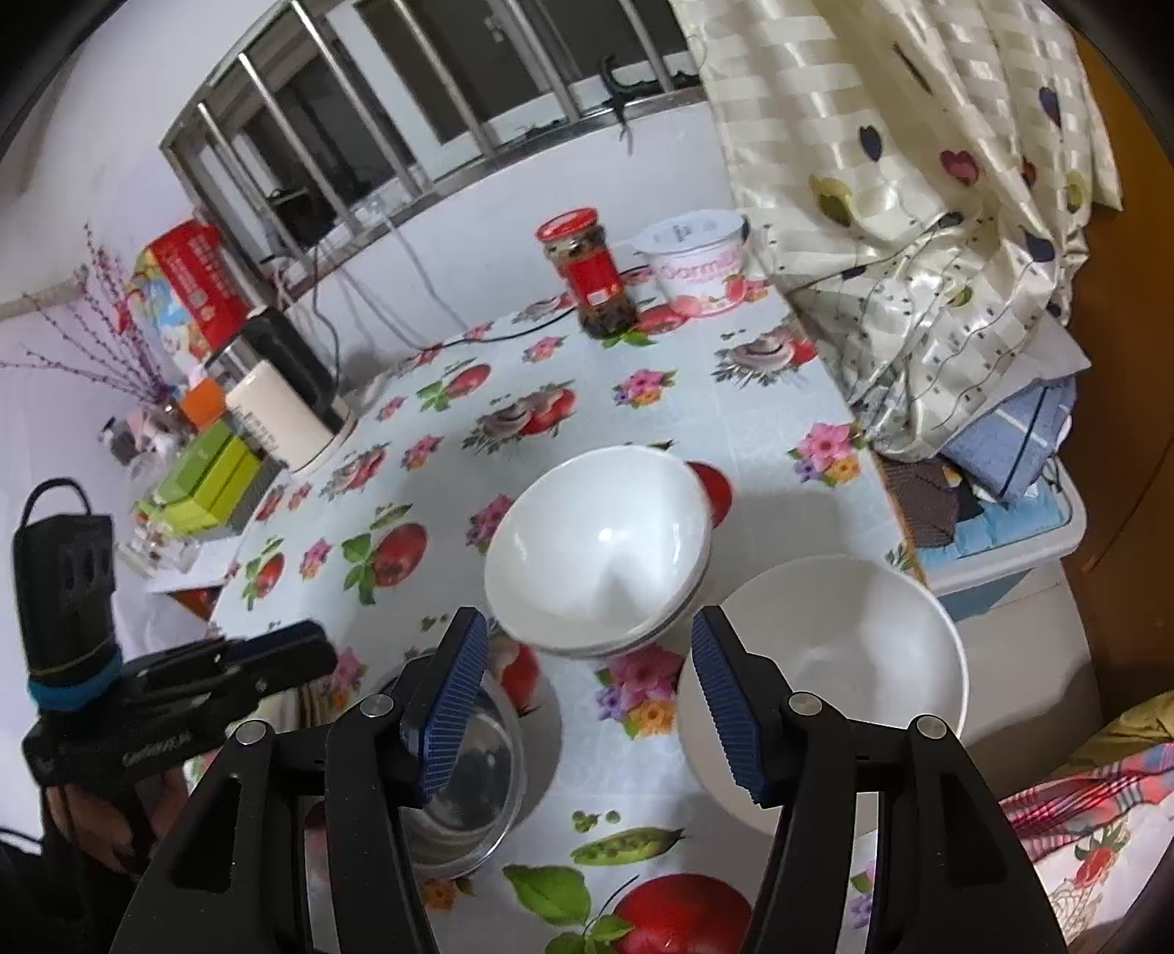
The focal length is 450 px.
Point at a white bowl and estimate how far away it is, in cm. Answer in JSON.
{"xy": [601, 551], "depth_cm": 24.3}
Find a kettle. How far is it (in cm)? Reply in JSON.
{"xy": [279, 389], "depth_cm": 50.0}
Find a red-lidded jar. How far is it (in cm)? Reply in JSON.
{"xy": [572, 240], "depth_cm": 37.6}
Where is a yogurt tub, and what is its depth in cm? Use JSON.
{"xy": [695, 253], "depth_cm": 36.2}
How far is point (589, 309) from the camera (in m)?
0.435
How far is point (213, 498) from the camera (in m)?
0.570
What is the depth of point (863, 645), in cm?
15.7
